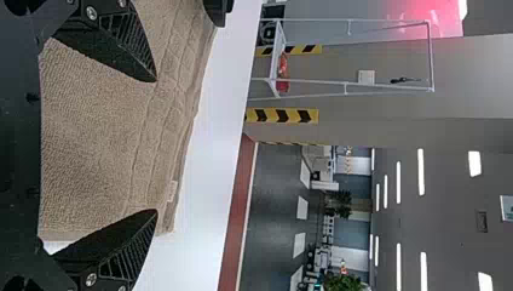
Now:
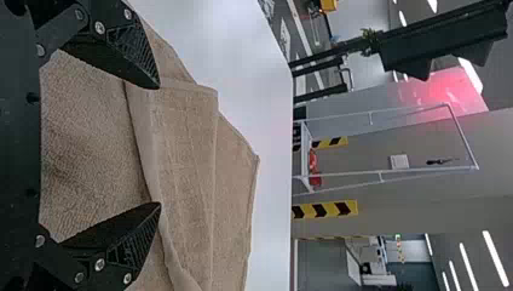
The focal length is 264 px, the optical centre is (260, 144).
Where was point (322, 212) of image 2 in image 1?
[284, 118]
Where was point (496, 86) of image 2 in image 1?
[479, 15]
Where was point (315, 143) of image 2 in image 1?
[288, 48]
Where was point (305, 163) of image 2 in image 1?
[275, 66]
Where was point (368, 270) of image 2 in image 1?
[317, 178]
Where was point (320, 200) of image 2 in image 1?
[284, 106]
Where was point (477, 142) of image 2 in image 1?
[441, 66]
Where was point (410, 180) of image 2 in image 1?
[372, 95]
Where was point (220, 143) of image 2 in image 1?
out of view
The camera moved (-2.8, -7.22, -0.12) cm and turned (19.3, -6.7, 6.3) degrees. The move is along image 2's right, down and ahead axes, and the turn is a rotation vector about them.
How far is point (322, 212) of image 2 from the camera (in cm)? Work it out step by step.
Same point in image 1: (284, 118)
Lens distortion: small
With the camera's turn undone = (284, 118) rotated by (-19.3, 6.7, -6.3) degrees = (319, 204)
Parallax in y = 204 - 212 = -8 px, too small to triangulate
Estimated depth ≈ 215.3 cm
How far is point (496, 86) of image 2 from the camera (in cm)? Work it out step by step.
Same point in image 1: (479, 15)
Lens distortion: small
With the camera's turn undone = (479, 15) rotated by (-19.3, 6.7, -6.3) degrees = (495, 82)
Parallax in y = 82 - 86 = -4 px, too small to triangulate
Estimated depth ≈ 395.0 cm
